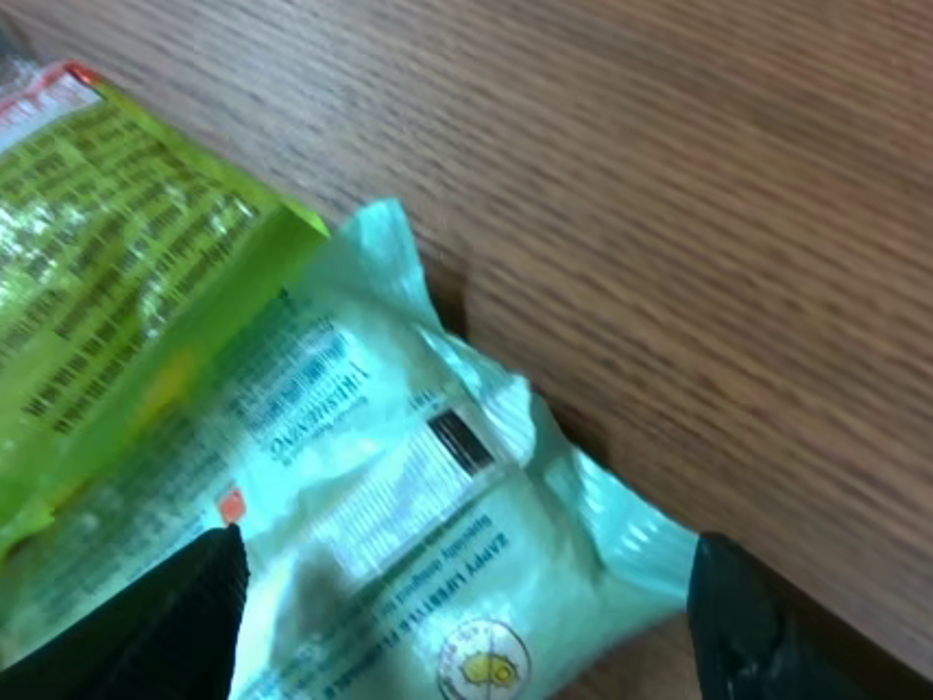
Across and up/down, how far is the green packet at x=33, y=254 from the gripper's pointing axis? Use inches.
Left by 2.7 in, up by 1.3 in.
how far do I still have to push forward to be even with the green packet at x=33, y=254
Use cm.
3.3 cm.
